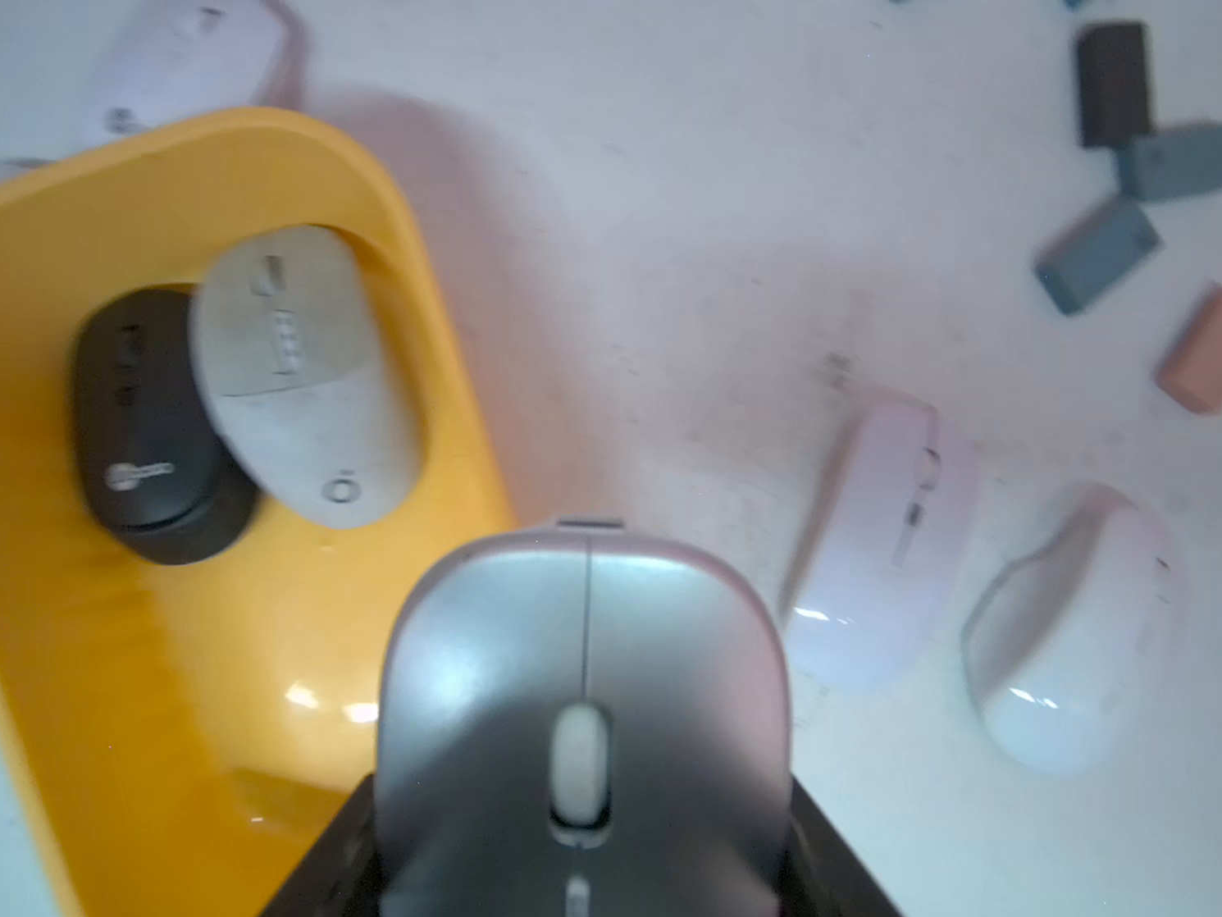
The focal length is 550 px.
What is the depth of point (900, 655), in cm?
24.2
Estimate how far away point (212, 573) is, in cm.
23.4
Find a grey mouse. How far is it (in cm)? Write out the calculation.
Position in the image: (583, 787)
Endpoints: (377, 753), (789, 753)
Size in the image = 789 − 377 = 412 px
Physical size ≈ 5.8 cm
Distance from the camera = focal length × physical size / size in the image = 550 × 5.8 / 412 = 7.7 cm
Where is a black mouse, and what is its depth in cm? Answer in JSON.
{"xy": [167, 490], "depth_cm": 20.4}
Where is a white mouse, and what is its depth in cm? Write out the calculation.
Position in the image: (298, 377)
Endpoints: (211, 419), (385, 351)
Size in the image = √((385 − 211)² + (419 − 351)²) = 187 px
Physical size ≈ 6.1 cm
Distance from the camera = focal length × physical size / size in the image = 550 × 6.1 / 187 = 17.9 cm
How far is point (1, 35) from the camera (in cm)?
22.8
